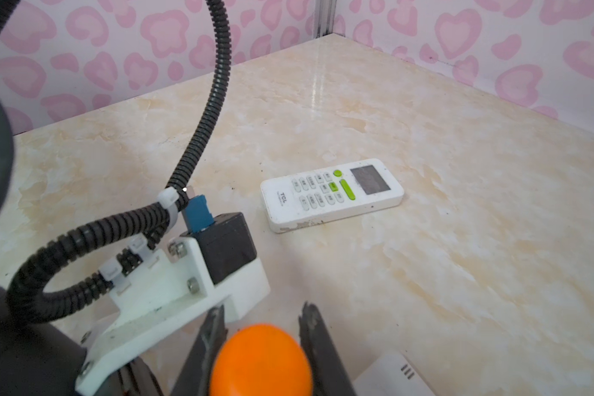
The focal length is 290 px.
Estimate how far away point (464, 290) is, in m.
0.230
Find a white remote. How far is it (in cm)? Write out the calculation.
Pixel: (328, 194)
Edges: (266, 208), (395, 178)
Span in pixels = sqrt((395 - 266)^2 + (208 - 178)^2) = 132 px
Real span ≈ 13.9 cm
Depth = focal length * real span / span in pixels = 290 * 13.9 / 132 = 30.5 cm
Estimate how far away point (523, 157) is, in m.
0.339
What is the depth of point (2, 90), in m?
0.442
